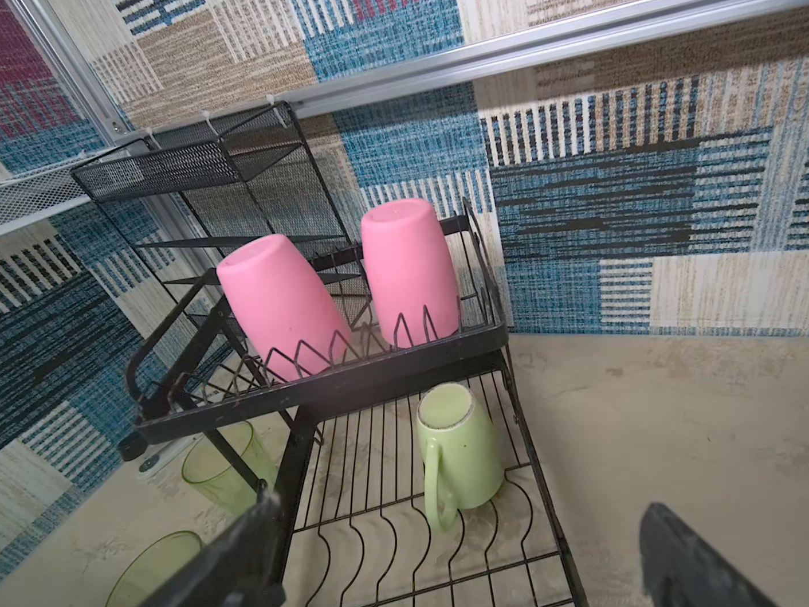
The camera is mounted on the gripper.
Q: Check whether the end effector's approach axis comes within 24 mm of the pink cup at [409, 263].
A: no
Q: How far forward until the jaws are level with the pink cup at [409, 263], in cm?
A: Roughly 22 cm ahead of the tips.
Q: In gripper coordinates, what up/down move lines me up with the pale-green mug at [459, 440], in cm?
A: It's 17 cm down.
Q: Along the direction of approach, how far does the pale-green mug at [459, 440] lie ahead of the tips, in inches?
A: Around 8 in to go.
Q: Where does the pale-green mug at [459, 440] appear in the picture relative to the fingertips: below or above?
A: In the picture, the pale-green mug at [459, 440] is above the fingertips.
